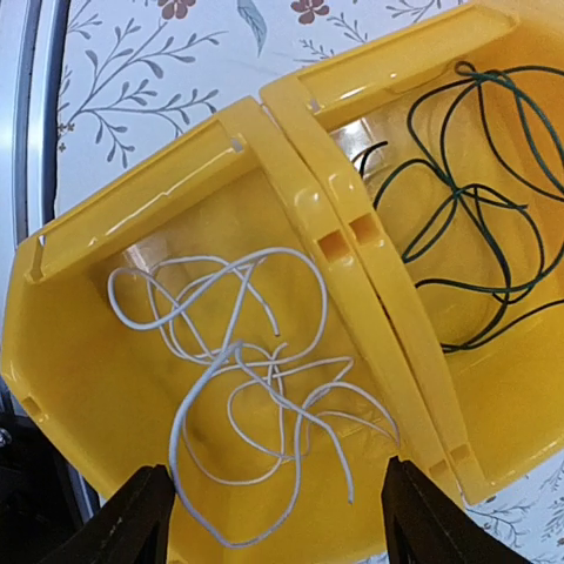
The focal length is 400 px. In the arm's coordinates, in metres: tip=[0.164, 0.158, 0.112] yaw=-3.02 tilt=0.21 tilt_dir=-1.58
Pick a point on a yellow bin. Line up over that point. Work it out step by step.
Yellow bin: pixel (509, 400)
Where the gripper would land: (267, 343)
Offset right in the image ~ 0.110 m
Offset up in the image ~ -0.020 m
Image right, in the arm's axes = (cos(yaw), sin(yaw)) = (cos(-3.02), sin(-3.02)) = (-0.993, -0.121)
Image up, in the arm's axes = (-sin(yaw), cos(yaw)) = (0.121, -0.993)
Move = offset right * image right + offset up * image up = 0.110 * (-0.993, -0.121) + (-0.020) * (0.121, -0.993) = (-0.112, 0.007) m
New position = tip + move = (0.164, 0.158) + (-0.112, 0.007) = (0.052, 0.165) m
Distance to move = sqrt((-0.112)**2 + 0.007**2) = 0.112 m
Already lined up (within 0.02 m)? 0.112 >= 0.02, so no
